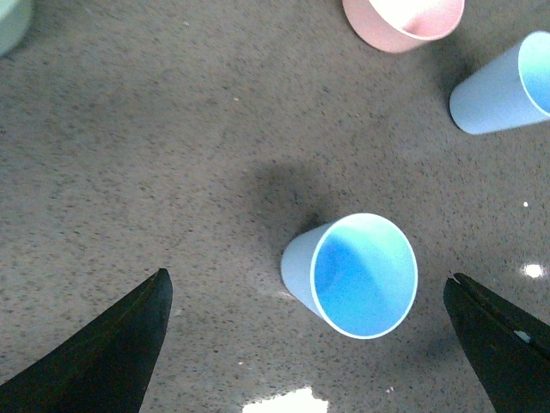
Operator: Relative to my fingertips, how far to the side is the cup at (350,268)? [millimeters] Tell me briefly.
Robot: 50 mm right, approximately.
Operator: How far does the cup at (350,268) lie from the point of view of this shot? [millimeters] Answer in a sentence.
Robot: I'd say 266 mm.
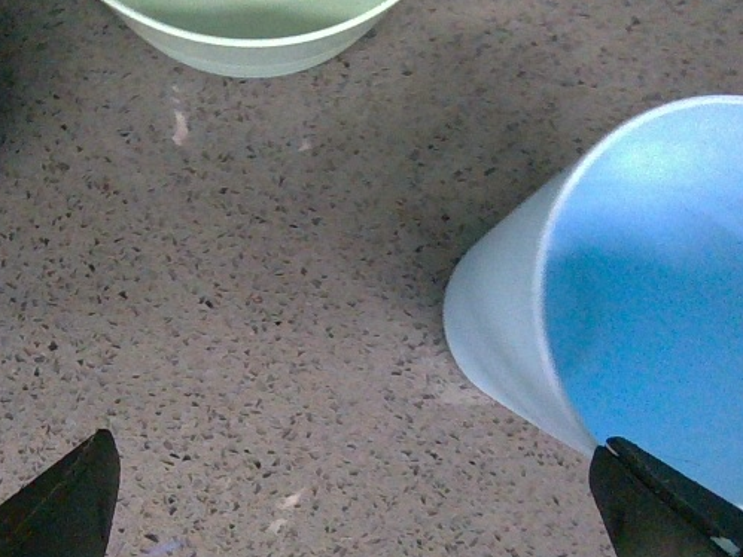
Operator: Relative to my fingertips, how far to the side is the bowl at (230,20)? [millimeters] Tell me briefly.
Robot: 30 mm left, approximately.
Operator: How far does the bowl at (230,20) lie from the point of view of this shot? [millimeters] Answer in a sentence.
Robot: I'd say 188 mm.
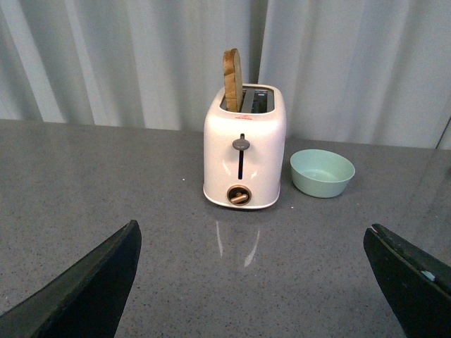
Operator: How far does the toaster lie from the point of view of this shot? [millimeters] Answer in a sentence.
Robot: I'd say 389 mm.
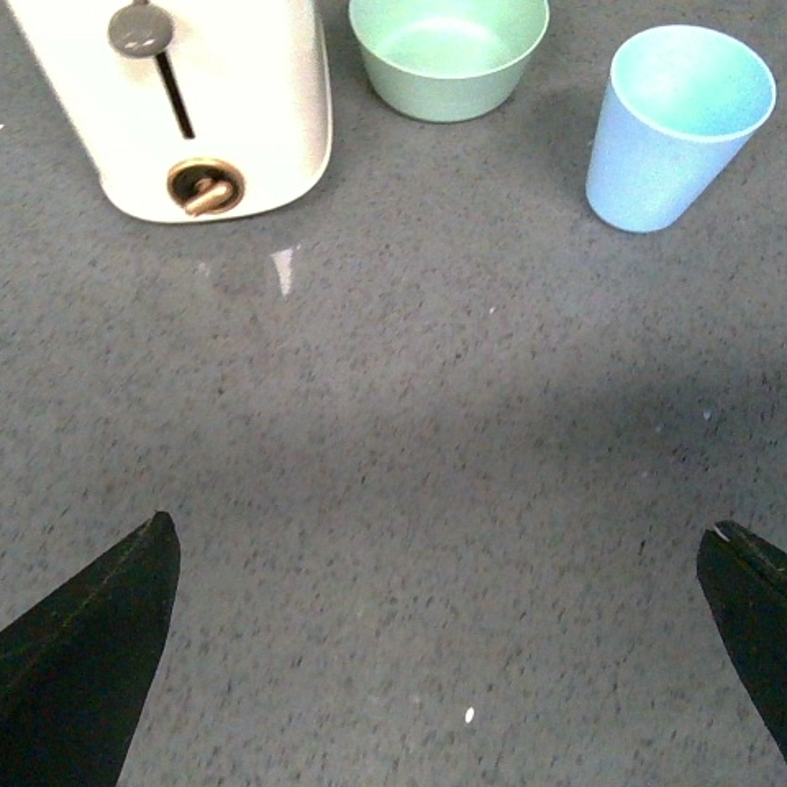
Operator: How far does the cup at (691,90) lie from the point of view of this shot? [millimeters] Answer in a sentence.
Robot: I'd say 340 mm.
